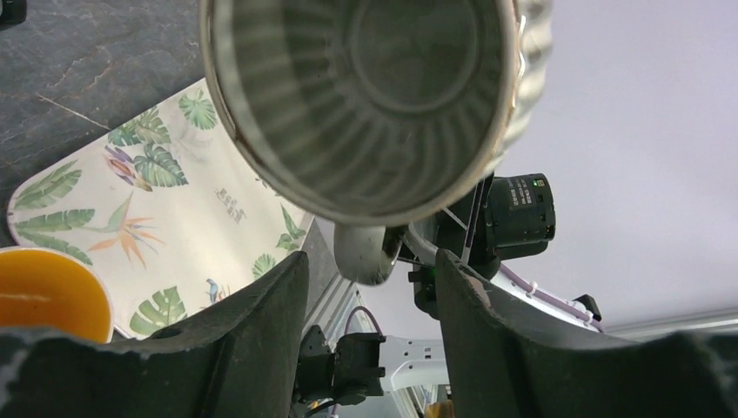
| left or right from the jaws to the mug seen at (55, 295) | Left. |
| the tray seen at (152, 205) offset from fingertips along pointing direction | 7.6 inches. |
